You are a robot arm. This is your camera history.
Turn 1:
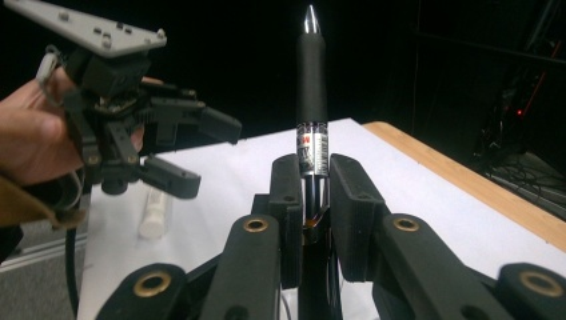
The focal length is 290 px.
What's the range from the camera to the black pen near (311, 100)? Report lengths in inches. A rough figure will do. 4
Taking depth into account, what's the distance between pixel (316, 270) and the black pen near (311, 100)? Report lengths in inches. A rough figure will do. 2
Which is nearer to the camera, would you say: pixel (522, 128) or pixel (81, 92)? pixel (81, 92)
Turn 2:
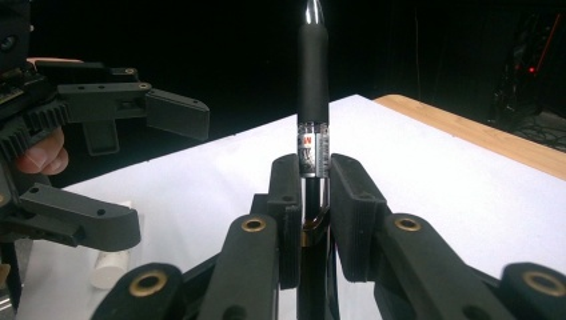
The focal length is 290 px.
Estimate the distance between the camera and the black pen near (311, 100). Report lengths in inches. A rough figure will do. 4
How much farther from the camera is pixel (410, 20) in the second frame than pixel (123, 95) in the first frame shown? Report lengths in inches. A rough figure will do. 40
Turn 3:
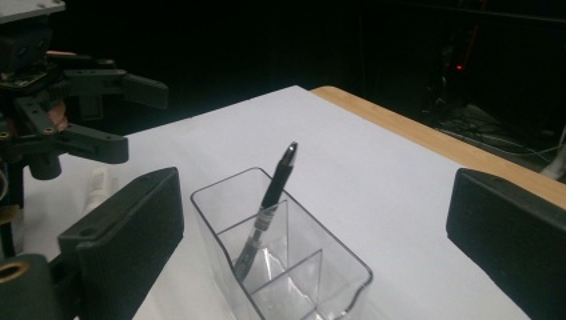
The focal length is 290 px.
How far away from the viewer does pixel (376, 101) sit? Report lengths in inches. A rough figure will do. 64
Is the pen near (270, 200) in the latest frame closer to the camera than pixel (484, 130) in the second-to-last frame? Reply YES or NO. YES.
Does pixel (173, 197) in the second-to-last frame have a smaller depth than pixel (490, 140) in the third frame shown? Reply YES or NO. YES.
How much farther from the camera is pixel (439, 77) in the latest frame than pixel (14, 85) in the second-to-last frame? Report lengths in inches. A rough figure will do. 61
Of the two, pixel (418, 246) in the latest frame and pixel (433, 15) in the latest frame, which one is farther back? pixel (433, 15) in the latest frame
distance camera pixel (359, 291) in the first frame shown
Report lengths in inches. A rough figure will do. 11
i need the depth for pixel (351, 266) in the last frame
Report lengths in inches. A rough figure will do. 7
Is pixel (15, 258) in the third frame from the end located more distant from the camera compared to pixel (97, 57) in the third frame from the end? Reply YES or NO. YES.
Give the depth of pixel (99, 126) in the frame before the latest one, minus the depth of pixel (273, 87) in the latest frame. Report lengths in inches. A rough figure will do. -40
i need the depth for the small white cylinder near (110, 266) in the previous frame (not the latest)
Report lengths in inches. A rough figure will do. 9
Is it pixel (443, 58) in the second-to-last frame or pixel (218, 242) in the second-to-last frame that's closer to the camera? pixel (218, 242) in the second-to-last frame
